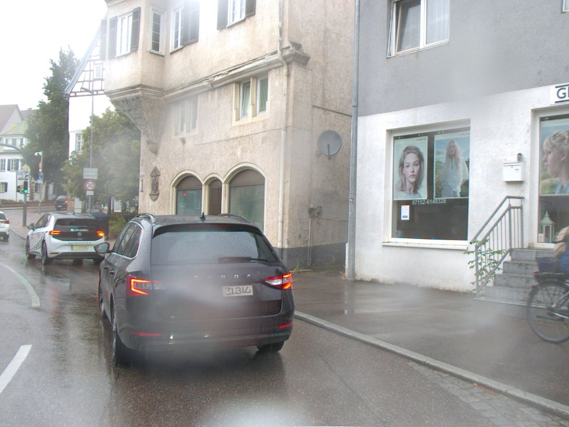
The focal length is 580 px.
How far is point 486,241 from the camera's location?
990 centimetres

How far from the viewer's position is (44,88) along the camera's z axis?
7303 cm

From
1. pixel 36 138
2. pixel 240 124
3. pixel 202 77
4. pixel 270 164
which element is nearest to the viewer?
pixel 270 164

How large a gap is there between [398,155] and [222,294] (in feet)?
28.3

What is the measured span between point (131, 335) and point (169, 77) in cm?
1683

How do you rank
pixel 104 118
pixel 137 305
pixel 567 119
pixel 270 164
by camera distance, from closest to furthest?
pixel 137 305
pixel 567 119
pixel 270 164
pixel 104 118

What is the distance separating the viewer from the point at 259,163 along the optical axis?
658 inches

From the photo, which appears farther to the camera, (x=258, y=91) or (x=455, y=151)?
(x=258, y=91)

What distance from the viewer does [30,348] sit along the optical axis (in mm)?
6714

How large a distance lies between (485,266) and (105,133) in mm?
34221

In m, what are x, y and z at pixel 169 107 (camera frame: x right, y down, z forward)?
(-4.19, -3.69, 21.45)

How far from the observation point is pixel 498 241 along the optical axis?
10692mm

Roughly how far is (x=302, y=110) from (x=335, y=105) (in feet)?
4.99

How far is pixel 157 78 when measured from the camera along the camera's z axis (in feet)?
68.4

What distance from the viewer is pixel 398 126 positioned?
497 inches

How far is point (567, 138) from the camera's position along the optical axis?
9.98 m

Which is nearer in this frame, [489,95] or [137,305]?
[137,305]

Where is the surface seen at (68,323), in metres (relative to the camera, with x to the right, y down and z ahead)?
(-6.28, 3.04, 17.14)

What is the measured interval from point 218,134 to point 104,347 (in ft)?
46.3

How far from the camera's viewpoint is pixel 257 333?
5231mm

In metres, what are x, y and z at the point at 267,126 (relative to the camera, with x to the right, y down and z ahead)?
(-0.48, -2.34, 16.45)

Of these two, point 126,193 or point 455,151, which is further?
point 126,193

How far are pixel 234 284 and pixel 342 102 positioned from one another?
41.4ft
